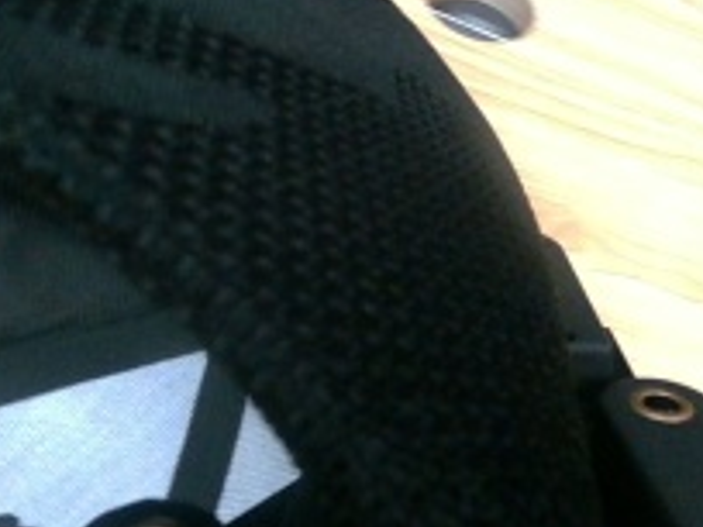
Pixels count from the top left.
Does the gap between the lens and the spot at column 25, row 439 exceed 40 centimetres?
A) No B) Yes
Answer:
A
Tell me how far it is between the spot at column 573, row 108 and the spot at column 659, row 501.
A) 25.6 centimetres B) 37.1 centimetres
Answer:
A
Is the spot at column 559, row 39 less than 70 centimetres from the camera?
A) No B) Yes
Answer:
B
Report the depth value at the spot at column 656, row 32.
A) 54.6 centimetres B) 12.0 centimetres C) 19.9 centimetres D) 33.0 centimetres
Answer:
D
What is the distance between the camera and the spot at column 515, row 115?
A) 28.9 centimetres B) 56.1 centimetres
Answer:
A
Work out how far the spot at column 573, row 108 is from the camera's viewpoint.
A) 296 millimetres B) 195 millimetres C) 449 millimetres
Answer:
A
